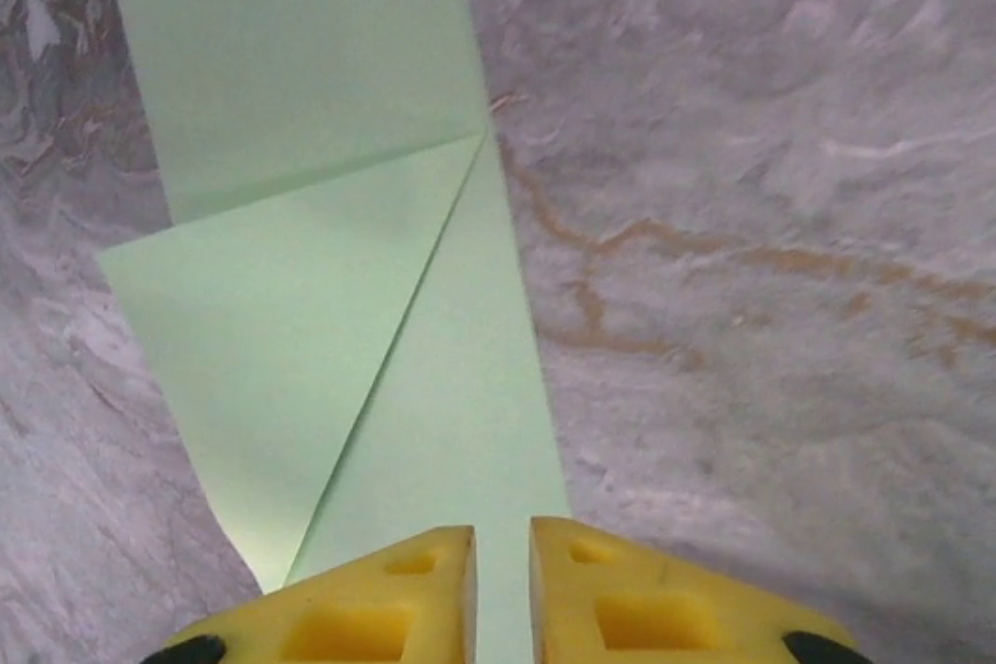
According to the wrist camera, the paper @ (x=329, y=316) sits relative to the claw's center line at 0.2 cm up.
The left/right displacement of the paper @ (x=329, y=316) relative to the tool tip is 3.5 cm to the left.
